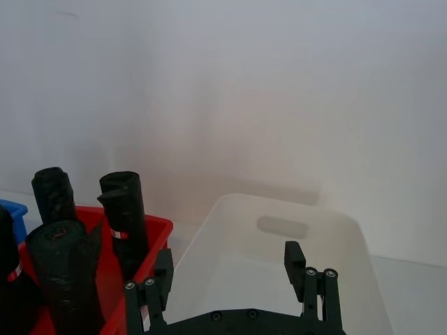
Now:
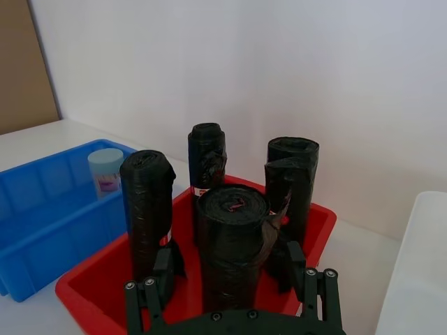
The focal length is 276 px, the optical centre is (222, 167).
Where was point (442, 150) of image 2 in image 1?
[238, 163]
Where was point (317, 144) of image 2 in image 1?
[137, 175]
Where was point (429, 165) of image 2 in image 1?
[234, 173]
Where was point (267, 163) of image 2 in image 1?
[100, 195]
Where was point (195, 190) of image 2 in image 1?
hidden
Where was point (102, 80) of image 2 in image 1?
out of view
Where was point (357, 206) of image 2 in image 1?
[199, 211]
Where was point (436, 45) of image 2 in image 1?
[217, 94]
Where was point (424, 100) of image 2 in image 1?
[220, 130]
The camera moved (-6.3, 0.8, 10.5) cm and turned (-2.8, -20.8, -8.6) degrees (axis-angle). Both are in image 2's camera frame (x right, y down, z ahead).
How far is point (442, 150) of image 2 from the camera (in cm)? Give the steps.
In image 1: (238, 163)
Lens distortion: small
Corrected for the turn = (238, 163) rotated by (2.8, 20.8, 8.6) degrees = (347, 159)
Disparity in x = 347 - 442 = -95 px
Pixels from centre = 347 - 222 = 125 px
Depth = (focal length * move right - pixels from centre * move ahead) / disparity = (276 * (-6.3) - 125 * 10.5) / (-95) = (-1738.8 - 1312.5) / (-95) = -3051.3 / (-95) = 32.1 cm
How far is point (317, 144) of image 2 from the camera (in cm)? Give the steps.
In image 1: (137, 175)
Lens distortion: small
Corrected for the turn = (137, 175) rotated by (2.8, 20.8, 8.6) degrees = (240, 156)
Disparity in x = 240 - 317 = -77 px
Pixels from centre = 240 - 222 = 18 px
Depth = (focal length * move right - pixels from centre * move ahead) / disparity = (276 * (-6.3) - 18 * 10.5) / (-77) = (-1738.8 - 189) / (-77) = -1927.8 / (-77) = 25.0 cm
